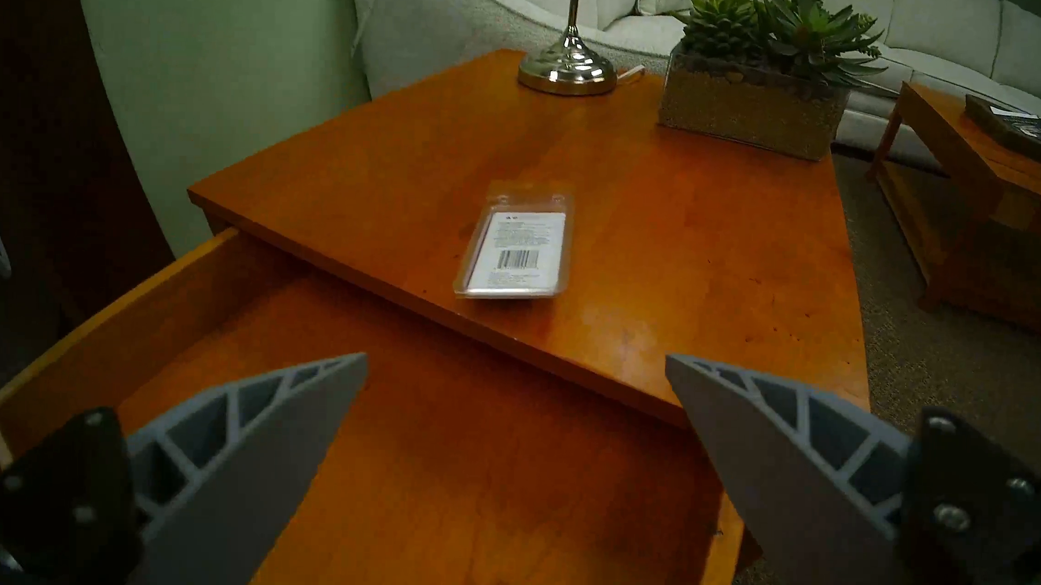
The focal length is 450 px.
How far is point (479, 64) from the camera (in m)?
0.73
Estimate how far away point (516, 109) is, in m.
0.57
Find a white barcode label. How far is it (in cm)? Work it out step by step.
Location: (518, 261)
Opposite edges: (480, 249), (560, 258)
Size in pixels = sqrt((560 - 480)**2 + (258 - 249)**2) = 81 px
Actual size ~ 5.8 cm
Depth = focal length * actual size / size in pixels = 450 * 5.8 / 81 = 32.2 cm
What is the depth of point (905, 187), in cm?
158.7
